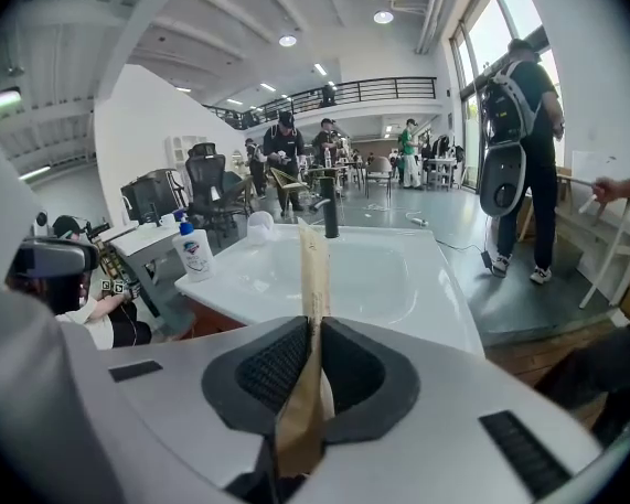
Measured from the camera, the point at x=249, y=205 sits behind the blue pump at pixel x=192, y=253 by 4.9 ft.
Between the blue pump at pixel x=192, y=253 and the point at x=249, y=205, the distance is 5.4 ft.
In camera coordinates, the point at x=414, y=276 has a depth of 1.0 ft.
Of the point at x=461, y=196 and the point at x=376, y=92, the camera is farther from the point at x=376, y=92.
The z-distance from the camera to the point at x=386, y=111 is 12.6 ft.
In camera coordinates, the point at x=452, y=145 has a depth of 9.4 ft.
